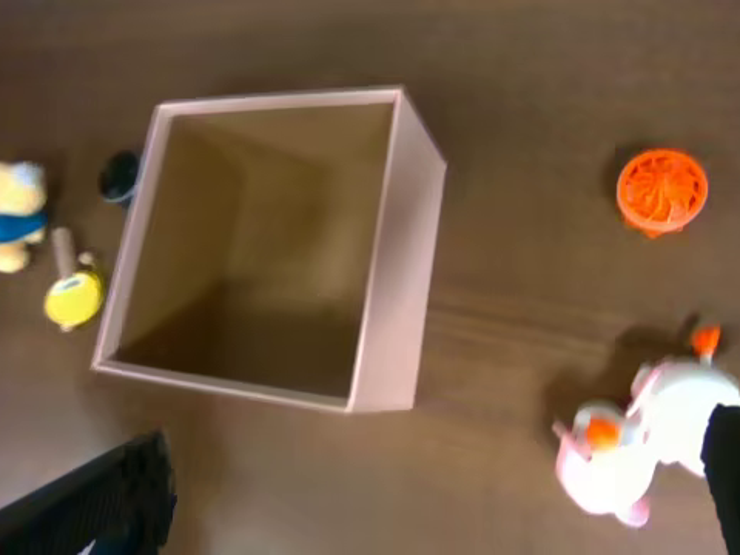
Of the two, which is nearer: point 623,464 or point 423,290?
point 623,464

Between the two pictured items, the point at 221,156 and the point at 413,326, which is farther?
the point at 221,156

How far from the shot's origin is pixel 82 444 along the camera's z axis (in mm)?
459

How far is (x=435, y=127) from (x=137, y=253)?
23.6cm

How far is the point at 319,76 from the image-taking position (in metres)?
0.449

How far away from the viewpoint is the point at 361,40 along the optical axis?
17.32 inches

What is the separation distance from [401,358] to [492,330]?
69mm

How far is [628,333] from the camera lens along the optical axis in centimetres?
30.6

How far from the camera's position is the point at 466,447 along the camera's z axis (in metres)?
0.331

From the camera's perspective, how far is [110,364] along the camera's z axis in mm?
331

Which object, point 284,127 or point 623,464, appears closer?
point 623,464

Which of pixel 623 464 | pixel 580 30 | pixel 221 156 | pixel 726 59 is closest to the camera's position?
pixel 623 464

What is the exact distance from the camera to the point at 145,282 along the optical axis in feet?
1.178

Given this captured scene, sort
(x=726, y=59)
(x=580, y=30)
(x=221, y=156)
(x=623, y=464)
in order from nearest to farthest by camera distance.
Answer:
(x=623, y=464), (x=726, y=59), (x=580, y=30), (x=221, y=156)

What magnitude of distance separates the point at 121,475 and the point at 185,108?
0.324 meters

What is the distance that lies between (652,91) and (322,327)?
294 millimetres

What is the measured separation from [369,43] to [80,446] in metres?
0.434

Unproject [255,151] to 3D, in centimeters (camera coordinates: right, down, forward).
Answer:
(-9.2, -10.2, 41.4)

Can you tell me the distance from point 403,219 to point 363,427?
15.7cm

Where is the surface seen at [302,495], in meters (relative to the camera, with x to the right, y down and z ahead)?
(-0.048, 0.159, 0.369)

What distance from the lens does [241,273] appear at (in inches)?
17.02

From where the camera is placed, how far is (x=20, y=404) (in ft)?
1.638

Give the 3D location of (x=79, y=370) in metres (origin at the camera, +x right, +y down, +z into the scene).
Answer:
(-0.265, 0.086, 0.481)
